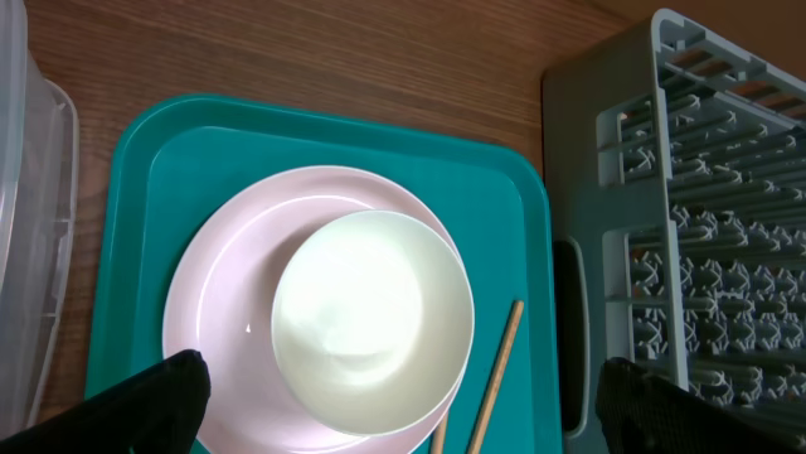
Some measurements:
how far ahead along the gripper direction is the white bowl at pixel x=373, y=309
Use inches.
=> 5.8 inches
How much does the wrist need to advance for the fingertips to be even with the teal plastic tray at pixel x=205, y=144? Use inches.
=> 6.6 inches
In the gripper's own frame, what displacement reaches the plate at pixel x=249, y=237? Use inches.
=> left by 3.5 inches, down by 1.5 inches and forward by 5.5 inches
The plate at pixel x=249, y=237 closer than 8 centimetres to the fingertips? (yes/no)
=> no
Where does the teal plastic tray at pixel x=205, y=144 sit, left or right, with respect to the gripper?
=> left
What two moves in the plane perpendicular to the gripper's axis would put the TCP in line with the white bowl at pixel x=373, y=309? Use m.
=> left by 0.020 metres and down by 0.093 metres
